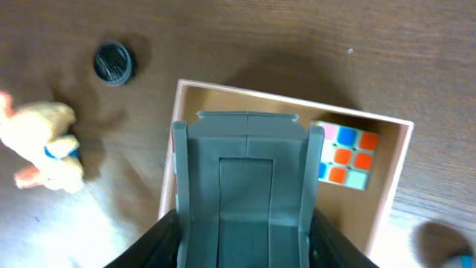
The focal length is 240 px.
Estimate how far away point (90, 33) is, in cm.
33.3
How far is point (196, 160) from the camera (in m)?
0.083
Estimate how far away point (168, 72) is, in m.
0.317
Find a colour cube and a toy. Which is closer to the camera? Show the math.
Colour cube: pixel (349, 147), depth ≈ 23.0 cm
Toy: pixel (33, 125), depth ≈ 29.9 cm
Depths: 23.0 < 29.9
Closer: colour cube
